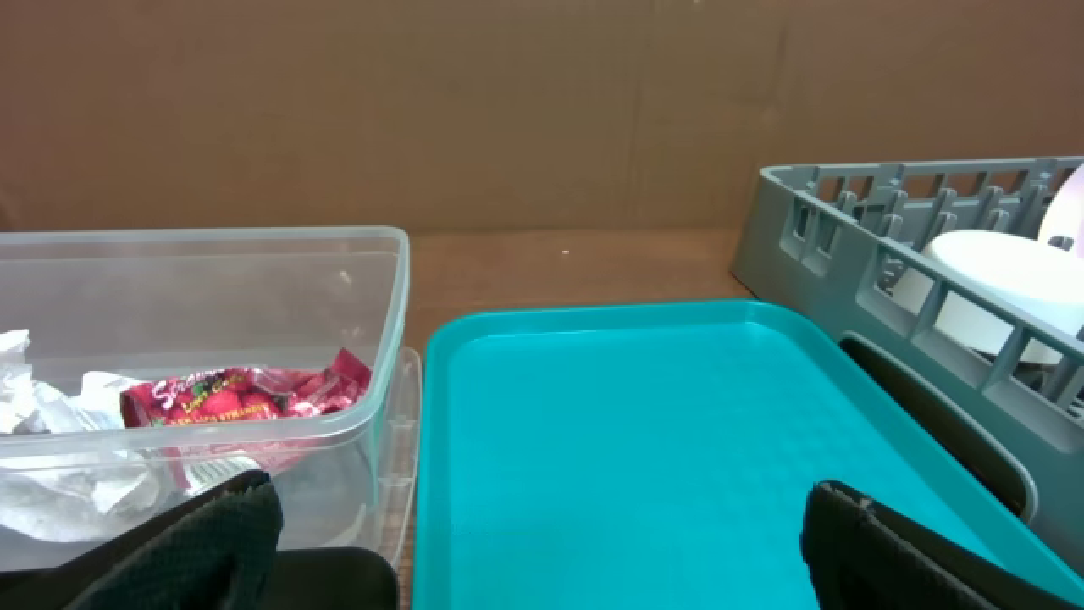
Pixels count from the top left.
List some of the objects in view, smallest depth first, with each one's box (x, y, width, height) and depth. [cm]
- white crumpled tissue: [0, 330, 166, 212]; 20.9 cm
- red candy wrapper: [120, 349, 251, 144]; 29.5 cm
- turquoise plastic tray: [413, 302, 671, 308]; 33.2 cm
- white bowl: [893, 230, 191, 134]; 34.4 cm
- clear plastic container: [0, 227, 420, 344]; 35.1 cm
- gray dish rack: [732, 158, 352, 416]; 40.6 cm

